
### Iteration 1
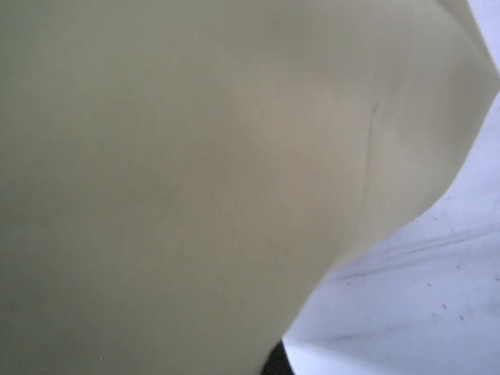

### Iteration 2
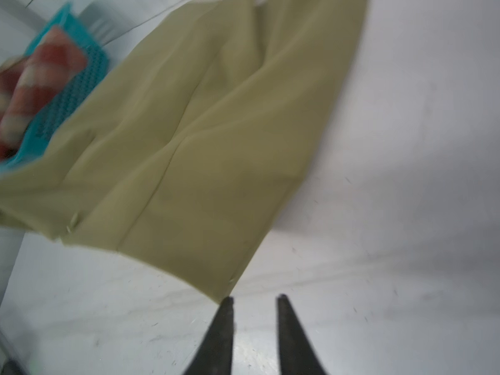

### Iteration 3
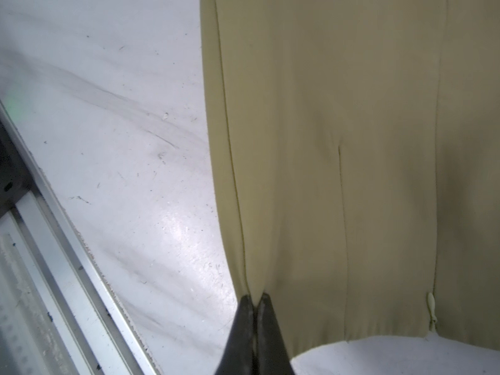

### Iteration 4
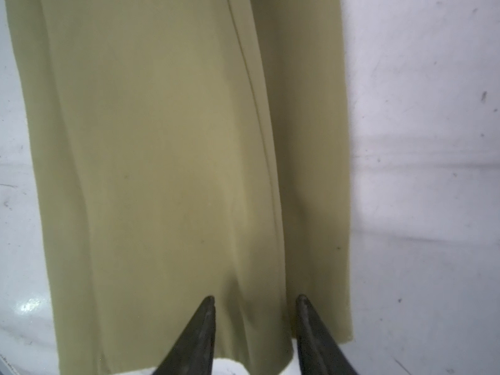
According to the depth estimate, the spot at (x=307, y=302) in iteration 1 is 14.4 cm from the camera.
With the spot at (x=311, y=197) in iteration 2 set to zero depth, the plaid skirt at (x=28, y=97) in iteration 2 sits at 15.6 cm.
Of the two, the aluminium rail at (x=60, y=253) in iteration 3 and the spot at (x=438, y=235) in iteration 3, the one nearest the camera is the spot at (x=438, y=235) in iteration 3.
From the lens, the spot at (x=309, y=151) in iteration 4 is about 10.6 cm away.
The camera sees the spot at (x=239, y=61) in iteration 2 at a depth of 24.9 cm.
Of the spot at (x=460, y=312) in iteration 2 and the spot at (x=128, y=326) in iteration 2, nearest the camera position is the spot at (x=460, y=312) in iteration 2.
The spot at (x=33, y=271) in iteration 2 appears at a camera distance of 48.2 cm.
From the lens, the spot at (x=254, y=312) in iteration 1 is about 8.1 cm away.
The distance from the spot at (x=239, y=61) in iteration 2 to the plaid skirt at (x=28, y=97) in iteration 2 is 38.6 cm.
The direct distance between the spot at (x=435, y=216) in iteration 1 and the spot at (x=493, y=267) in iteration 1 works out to 3.8 cm.
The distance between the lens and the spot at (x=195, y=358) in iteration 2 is 6.3 cm.
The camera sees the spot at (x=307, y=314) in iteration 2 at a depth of 18.6 cm.
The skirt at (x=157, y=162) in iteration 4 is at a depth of 12.2 cm.
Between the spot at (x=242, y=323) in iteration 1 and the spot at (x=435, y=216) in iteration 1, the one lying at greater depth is the spot at (x=435, y=216) in iteration 1.
